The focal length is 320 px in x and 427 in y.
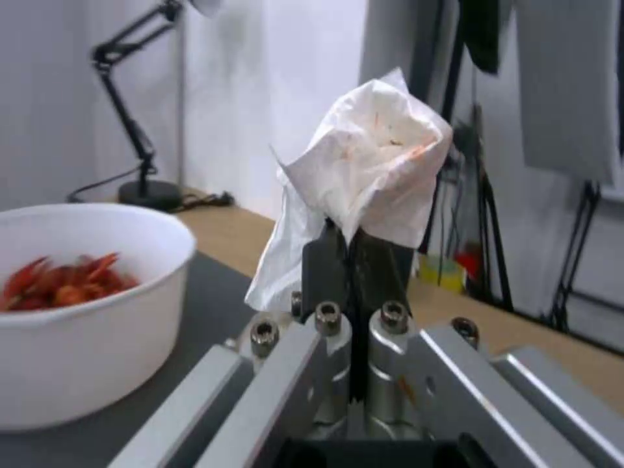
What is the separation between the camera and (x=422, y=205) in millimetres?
148

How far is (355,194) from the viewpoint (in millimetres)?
137

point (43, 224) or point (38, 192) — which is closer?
point (43, 224)

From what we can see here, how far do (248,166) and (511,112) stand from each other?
231.9 centimetres

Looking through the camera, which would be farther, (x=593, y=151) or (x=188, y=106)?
(x=593, y=151)

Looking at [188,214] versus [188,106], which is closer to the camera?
[188,214]

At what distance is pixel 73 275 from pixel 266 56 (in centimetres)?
56.4

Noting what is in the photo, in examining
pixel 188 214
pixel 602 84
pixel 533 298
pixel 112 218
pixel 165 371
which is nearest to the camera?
pixel 165 371

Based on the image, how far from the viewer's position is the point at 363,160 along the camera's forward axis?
0.14 m

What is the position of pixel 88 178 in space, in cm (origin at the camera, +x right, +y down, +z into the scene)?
(-75.7, -13.9, 105.7)

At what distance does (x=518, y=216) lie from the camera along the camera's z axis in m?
2.45

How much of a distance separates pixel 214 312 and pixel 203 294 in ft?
0.14

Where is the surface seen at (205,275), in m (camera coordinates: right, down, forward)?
(-0.178, 0.051, 0.517)

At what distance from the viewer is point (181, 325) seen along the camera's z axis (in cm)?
40.6

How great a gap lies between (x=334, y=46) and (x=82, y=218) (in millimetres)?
528

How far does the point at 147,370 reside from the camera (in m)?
0.32

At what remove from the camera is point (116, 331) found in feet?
0.90

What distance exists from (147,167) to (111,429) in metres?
0.59

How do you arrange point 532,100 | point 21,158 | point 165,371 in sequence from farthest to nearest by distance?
point 532,100
point 21,158
point 165,371

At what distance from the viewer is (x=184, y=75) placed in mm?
919

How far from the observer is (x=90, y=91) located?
1030mm

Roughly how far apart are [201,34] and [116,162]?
460 mm

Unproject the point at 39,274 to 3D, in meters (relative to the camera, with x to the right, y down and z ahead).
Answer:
(-0.326, 0.036, 0.373)
